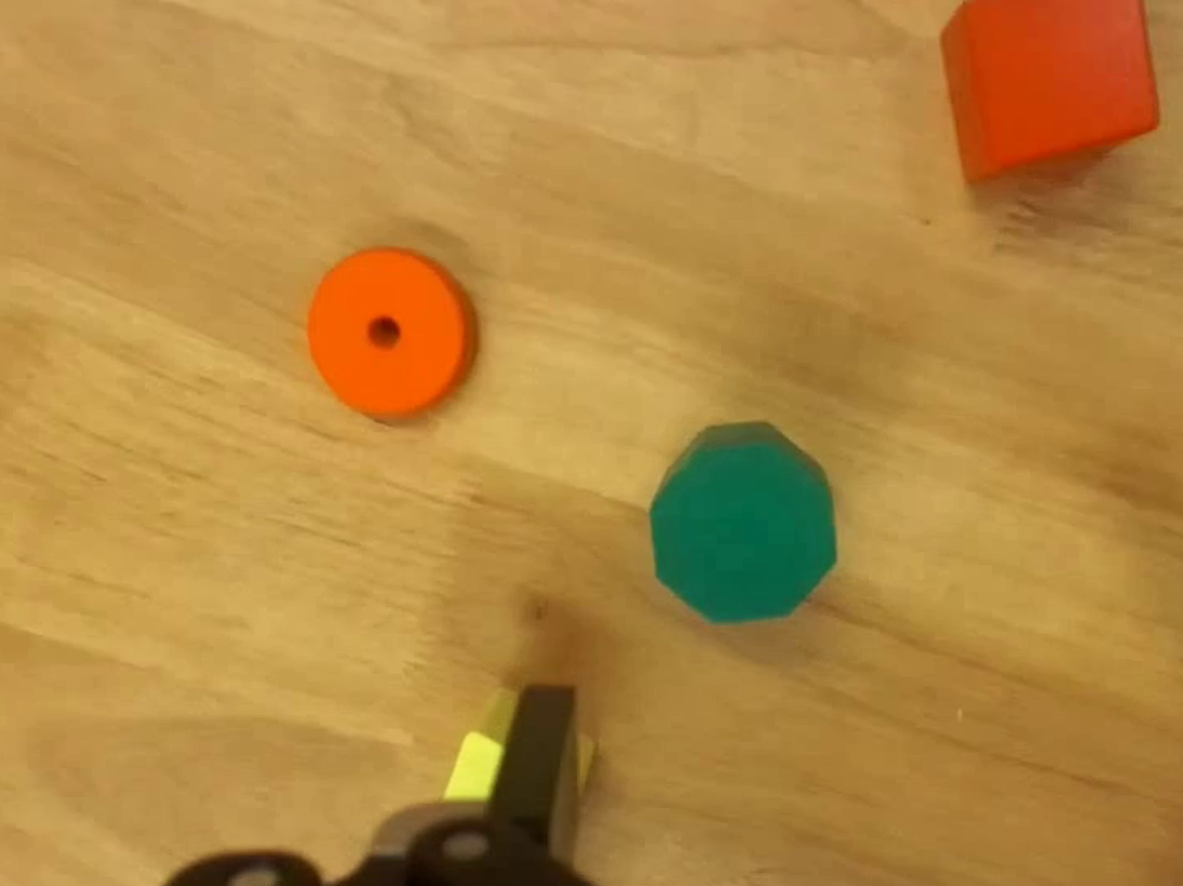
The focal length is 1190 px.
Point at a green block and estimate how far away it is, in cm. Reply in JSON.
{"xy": [739, 507], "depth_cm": 23.5}
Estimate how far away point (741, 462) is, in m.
0.233
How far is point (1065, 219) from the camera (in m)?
0.260
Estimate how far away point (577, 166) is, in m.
0.264
